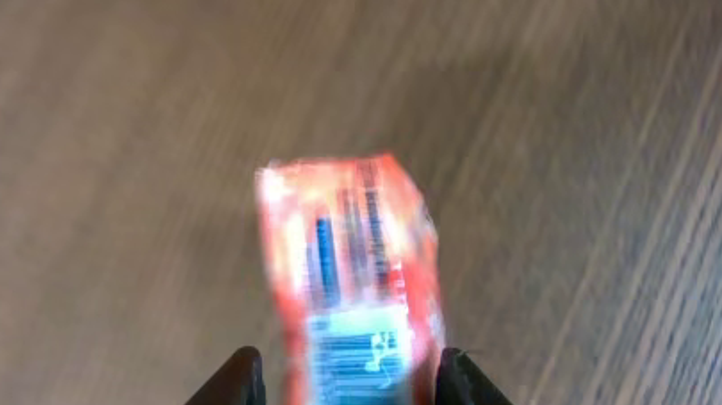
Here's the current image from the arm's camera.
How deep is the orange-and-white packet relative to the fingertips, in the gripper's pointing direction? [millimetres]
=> around 5mm
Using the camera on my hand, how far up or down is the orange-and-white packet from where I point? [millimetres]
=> up 26mm
